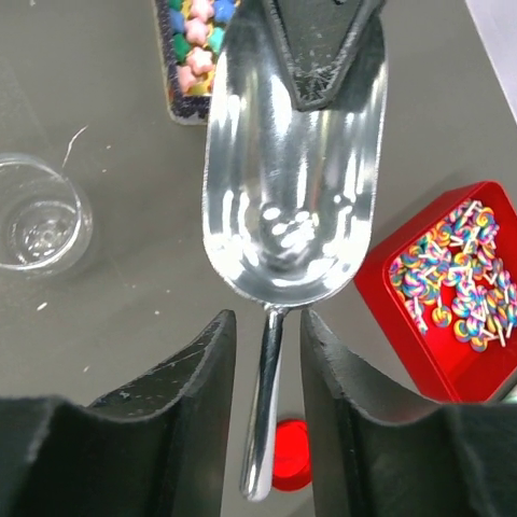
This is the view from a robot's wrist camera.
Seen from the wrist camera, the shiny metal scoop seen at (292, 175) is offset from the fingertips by 0.8 cm to the right.
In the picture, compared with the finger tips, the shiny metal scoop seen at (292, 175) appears higher.
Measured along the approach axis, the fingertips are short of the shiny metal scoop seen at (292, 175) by 3.0 cm.
